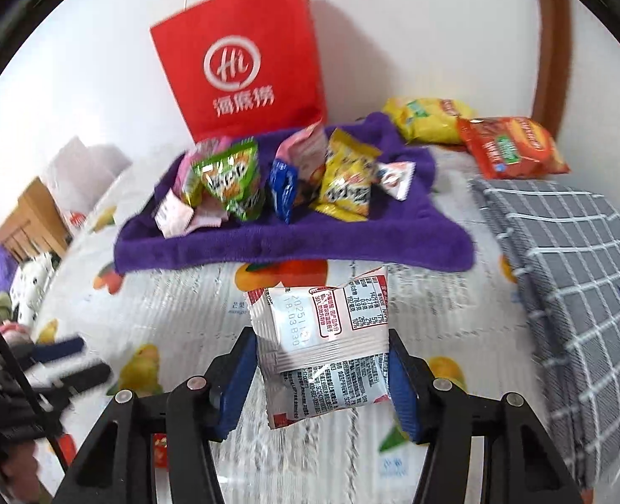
Is point (250,83) more distant from the camera than 0.15 m? Answer yes or no.
Yes.

Is the white snack packet seen at (321,351) more distant from the camera than 0.21 m? Answer yes or no.
No.

Is point (153,116) more distant from the camera than 0.9 m? Answer yes or no.
No.

Is point (464,355) more distant from the camera than 0.07 m? Answer yes or no.
Yes.

Is point (247,125) more distant from the camera than 0.2 m? Answer yes or no.
Yes.

Is point (335,192) more distant from the camera than 0.15 m? Answer yes or no.
Yes.

Work out how far point (150,263) is from the camera's viewpoint. Answer in m.
0.251

